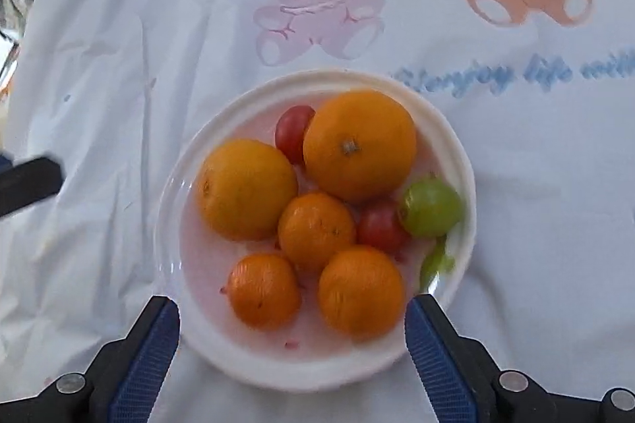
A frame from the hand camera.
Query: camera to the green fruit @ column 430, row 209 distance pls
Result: 18.4 cm.
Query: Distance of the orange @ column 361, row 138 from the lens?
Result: 19.9 cm.
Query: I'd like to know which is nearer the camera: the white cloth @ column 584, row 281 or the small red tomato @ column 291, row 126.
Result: The white cloth.
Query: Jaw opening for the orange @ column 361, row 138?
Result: 5.8 cm.
